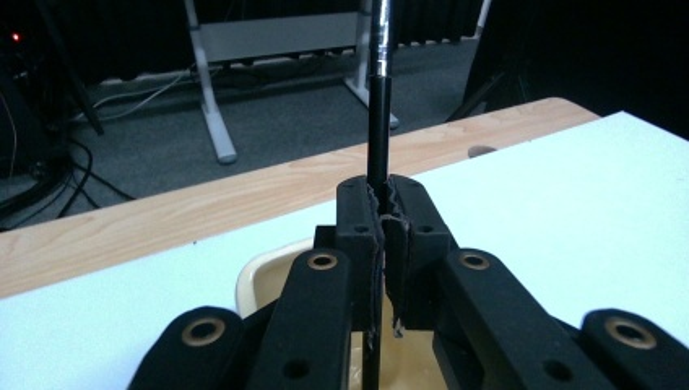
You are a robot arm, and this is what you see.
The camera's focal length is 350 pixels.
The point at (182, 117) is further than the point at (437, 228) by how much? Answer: About 1.547 metres further away.
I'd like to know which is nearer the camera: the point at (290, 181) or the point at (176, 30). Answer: It looks like the point at (290, 181) is nearer.
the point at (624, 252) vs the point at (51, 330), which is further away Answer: the point at (624, 252)
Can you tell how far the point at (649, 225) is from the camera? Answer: Maybe 0.337 metres.
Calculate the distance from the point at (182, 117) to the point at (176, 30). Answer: 0.534 metres or so.
